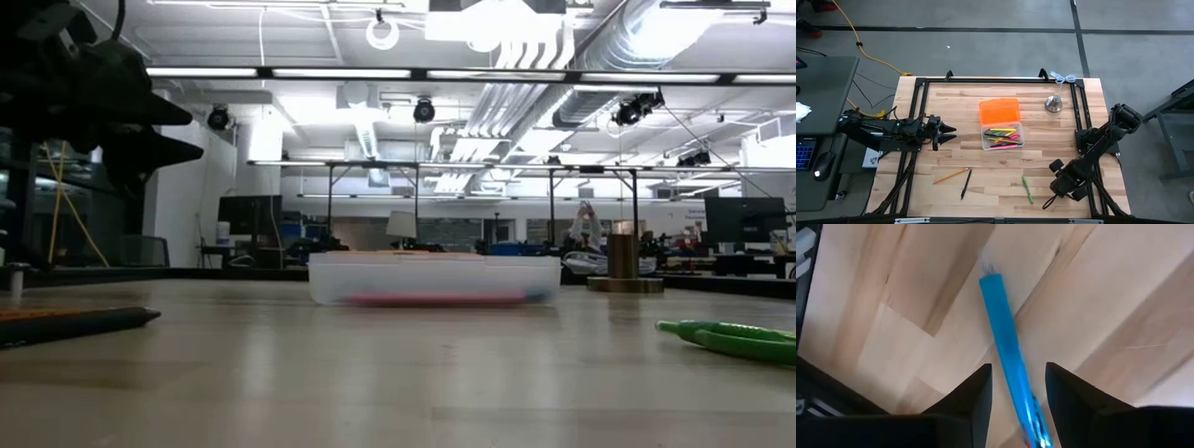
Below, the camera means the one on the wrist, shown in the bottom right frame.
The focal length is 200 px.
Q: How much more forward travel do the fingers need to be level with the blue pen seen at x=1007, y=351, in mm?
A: About 13 mm.
